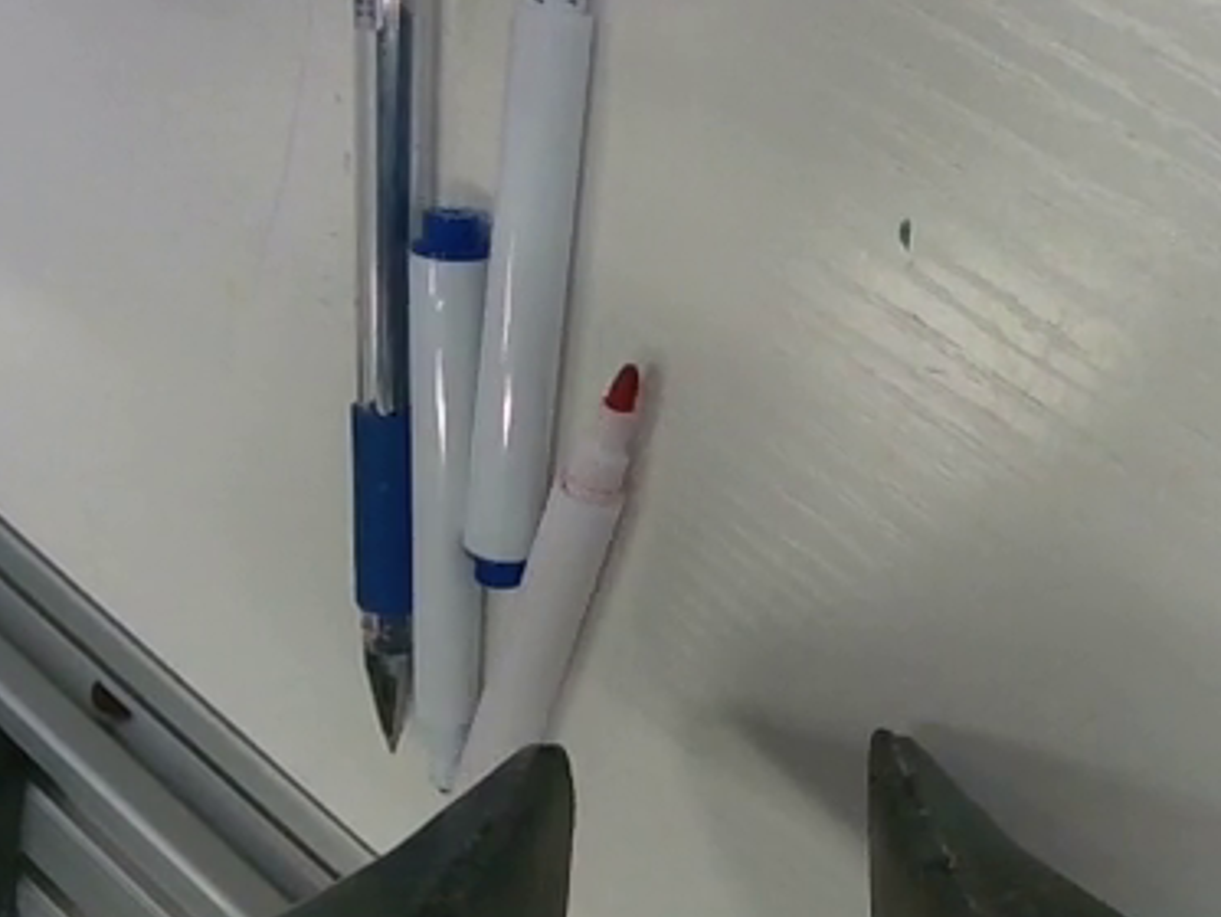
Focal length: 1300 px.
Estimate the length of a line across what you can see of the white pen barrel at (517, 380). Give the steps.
Physical span ≈ 7.1 cm
Edges: (497, 585), (555, 8)
Span in pixels = √((555 - 497)² + (585 - 8)²) = 580 px
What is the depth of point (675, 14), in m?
0.136
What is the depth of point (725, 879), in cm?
17.5
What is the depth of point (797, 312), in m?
0.140
